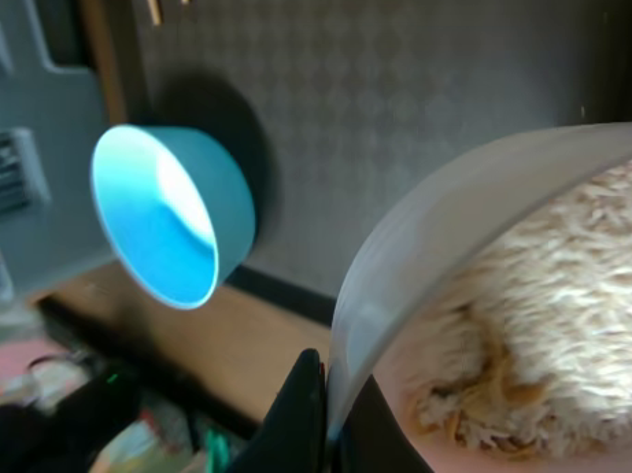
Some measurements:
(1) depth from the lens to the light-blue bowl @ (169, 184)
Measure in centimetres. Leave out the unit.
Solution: 32.3
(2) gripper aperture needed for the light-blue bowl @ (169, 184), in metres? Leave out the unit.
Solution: 0.115
